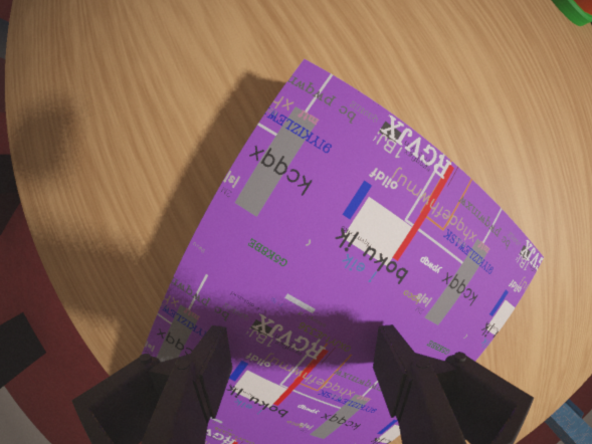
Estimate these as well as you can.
The distance between the lens and the book at (336, 271) is 10.3 centimetres.
The distance between the lens and pixel (67, 88) is 11.7 centimetres.
The distance between the lens and pixel (21, 183) is 12.8 centimetres.
